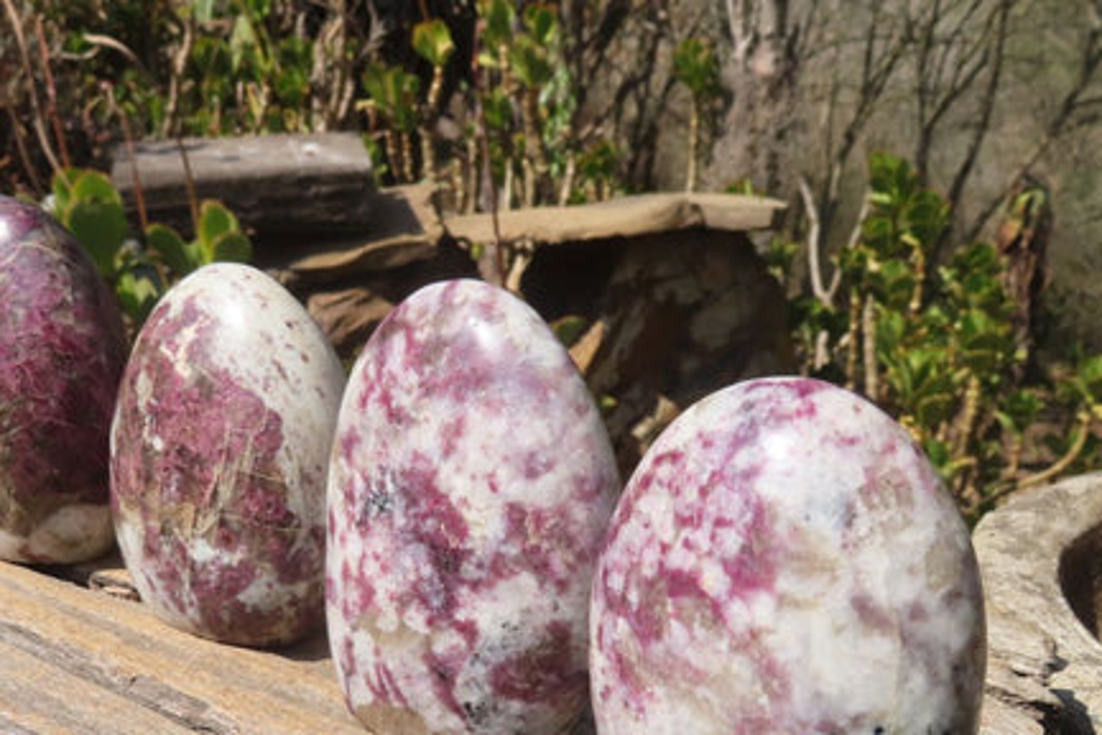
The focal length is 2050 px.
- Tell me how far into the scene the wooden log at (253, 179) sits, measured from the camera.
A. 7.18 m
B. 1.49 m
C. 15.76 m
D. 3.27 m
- B. 1.49 m
